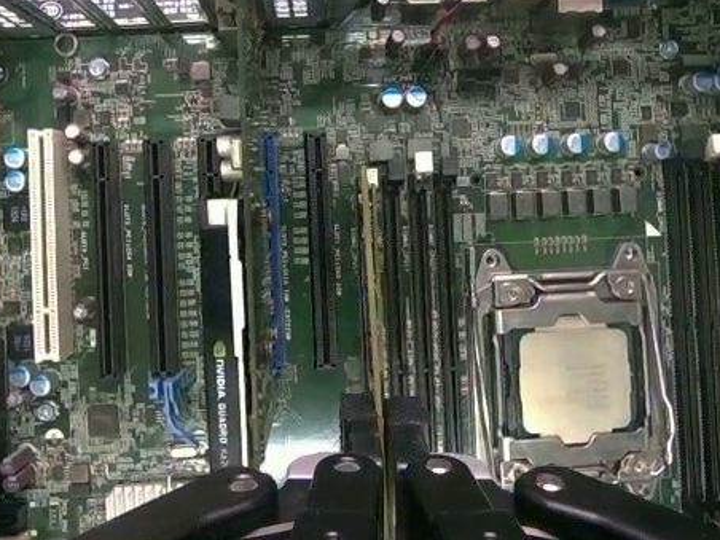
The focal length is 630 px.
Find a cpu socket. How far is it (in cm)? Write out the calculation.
Location: (569, 378)
Edge pixels: (477, 375), (663, 368)
Size in pixels = sqrt((663 - 477)**2 + (375 - 368)**2) = 186 px
Physical size ~ 7.5 cm
Depth = focal length * physical size / size in pixels = 630 * 7.5 / 186 = 25.4 cm
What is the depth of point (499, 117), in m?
0.252
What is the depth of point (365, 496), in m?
0.104
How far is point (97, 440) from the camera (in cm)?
24.2
